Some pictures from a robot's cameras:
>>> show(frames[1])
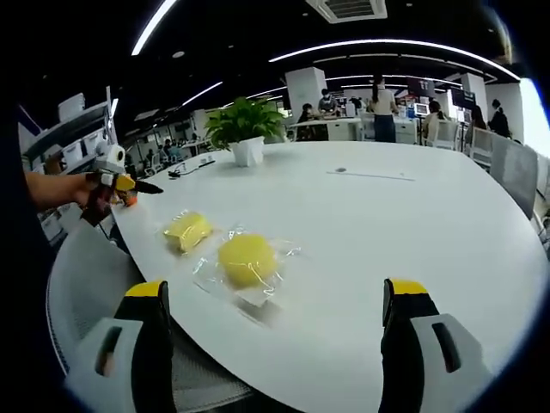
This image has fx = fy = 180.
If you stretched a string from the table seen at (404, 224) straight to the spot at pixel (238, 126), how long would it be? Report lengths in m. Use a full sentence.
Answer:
The direct distance between the table seen at (404, 224) and the spot at pixel (238, 126) works out to 0.72 meters.
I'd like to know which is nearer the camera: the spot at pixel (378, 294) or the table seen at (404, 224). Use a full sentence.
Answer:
Weighing the spot at pixel (378, 294) against the table seen at (404, 224) for camera distance, the nearer is the spot at pixel (378, 294).
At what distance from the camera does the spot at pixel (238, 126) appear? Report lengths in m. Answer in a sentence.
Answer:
The distance between the camera and the spot at pixel (238, 126) comes out to 0.74 meters.
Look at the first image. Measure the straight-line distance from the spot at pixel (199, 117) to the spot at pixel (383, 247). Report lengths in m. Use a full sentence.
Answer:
Taking depth into account, the spot at pixel (199, 117) and the spot at pixel (383, 247) are 6.83 meters apart.
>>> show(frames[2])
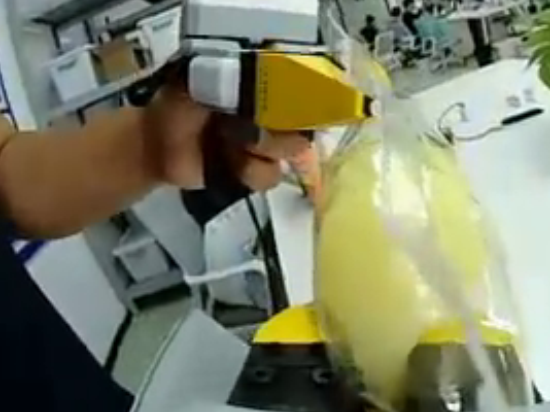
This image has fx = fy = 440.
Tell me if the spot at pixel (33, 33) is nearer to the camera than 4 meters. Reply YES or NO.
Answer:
YES.
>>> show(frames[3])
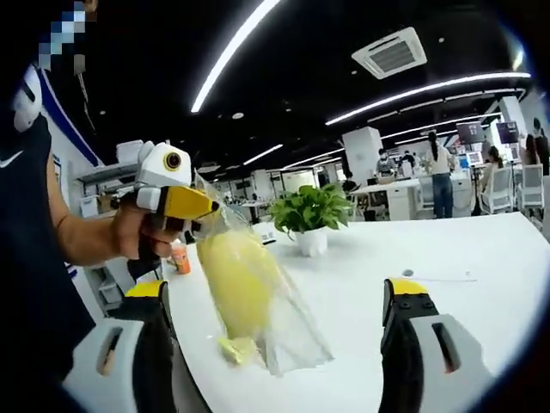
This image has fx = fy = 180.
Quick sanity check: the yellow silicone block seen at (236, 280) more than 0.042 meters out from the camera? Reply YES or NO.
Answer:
YES.
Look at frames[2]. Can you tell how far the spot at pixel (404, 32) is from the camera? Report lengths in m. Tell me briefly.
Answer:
The depth of the spot at pixel (404, 32) is 5.39 meters.
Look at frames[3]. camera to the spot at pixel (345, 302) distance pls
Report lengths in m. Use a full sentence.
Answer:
The spot at pixel (345, 302) appears at a camera distance of 0.41 meters.
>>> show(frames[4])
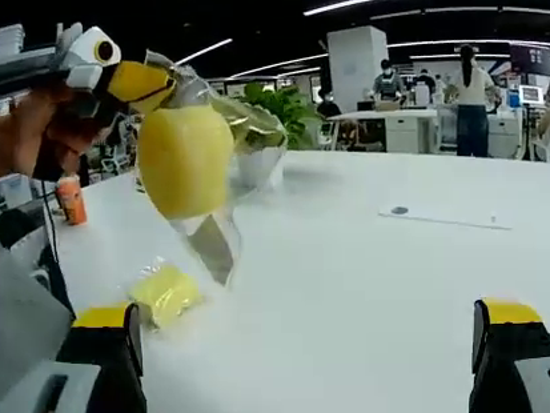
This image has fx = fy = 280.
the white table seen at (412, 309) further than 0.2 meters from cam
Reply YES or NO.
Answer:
YES.
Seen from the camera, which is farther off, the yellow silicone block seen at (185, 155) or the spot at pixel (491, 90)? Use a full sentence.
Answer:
Between the yellow silicone block seen at (185, 155) and the spot at pixel (491, 90), the object deeper in the scene is the spot at pixel (491, 90).
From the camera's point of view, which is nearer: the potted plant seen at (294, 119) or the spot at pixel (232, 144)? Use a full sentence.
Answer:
The potted plant seen at (294, 119) and the spot at pixel (232, 144) differ in depth, and the closer of them is the spot at pixel (232, 144).
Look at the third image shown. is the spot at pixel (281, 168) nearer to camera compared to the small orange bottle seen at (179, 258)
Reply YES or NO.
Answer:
NO.
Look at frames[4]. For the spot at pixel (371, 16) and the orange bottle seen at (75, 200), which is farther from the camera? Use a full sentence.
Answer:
Of the spot at pixel (371, 16) and the orange bottle seen at (75, 200), the one with the larger depth is the spot at pixel (371, 16).
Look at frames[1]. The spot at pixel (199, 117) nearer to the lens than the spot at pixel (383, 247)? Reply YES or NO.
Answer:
NO.
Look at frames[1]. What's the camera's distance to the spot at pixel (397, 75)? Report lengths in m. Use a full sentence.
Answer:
Seen from the camera, the spot at pixel (397, 75) lies at a depth of 4.01 meters.
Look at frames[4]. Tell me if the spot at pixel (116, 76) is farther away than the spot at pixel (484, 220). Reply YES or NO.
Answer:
NO.
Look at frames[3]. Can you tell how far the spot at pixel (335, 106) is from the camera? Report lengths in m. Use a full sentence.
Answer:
The spot at pixel (335, 106) appears at a camera distance of 3.46 meters.
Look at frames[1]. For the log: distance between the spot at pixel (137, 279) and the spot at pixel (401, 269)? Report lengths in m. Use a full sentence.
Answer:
distance from the spot at pixel (137, 279) to the spot at pixel (401, 269) is roughly 0.48 meters
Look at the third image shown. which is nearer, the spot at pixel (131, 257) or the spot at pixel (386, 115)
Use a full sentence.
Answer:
In the comparison between the spot at pixel (131, 257) and the spot at pixel (386, 115), the closer to the camera is the spot at pixel (131, 257).
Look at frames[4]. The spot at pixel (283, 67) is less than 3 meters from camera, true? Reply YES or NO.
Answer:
NO.
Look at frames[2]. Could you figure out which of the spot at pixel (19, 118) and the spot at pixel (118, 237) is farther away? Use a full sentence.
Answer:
Looking at the spot at pixel (19, 118) and the spot at pixel (118, 237), the one further back is the spot at pixel (118, 237).
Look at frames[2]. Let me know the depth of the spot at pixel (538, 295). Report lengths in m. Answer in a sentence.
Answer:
The distance between the camera and the spot at pixel (538, 295) comes out to 0.44 meters.
